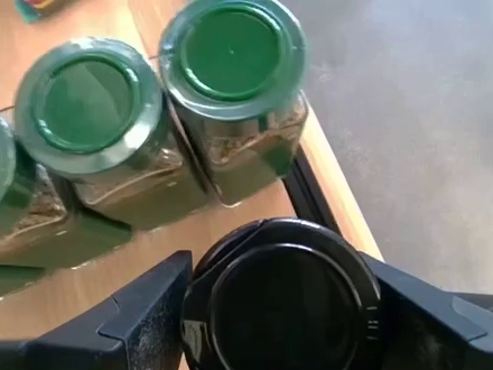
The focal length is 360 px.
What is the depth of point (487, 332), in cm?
6.0
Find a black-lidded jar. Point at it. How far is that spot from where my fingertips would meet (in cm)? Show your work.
Where the fingertips would meet: pixel (272, 267), depth ≈ 10.9 cm
Black-lidded jar: pixel (282, 341), depth ≈ 7.7 cm
Ahead = object depth - fingertip depth = 7.7 - 10.9 = -3.2 cm
Right of the fingertips ≈ -0.1 cm
Down from the fingertips ≈ 1.0 cm
Straight-line distance = sqrt(ahead^2 + right^2 + down^2) = sqrt((-3.2)^2 + (-0.1)^2 + 1.0^2) = 3.4 cm
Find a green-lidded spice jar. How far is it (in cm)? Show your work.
Position in the image: (233, 39)
Edge pixels: (181, 117), (304, 61)
Size in the image = sqrt((304 - 181)^2 + (117 - 61)^2) = 135 px
True size ≈ 4.0 cm
Distance = focal length * true size / size in the image = 360 * 4.0 / 135 = 10.7 cm
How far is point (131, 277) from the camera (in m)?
0.201
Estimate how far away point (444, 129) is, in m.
1.105
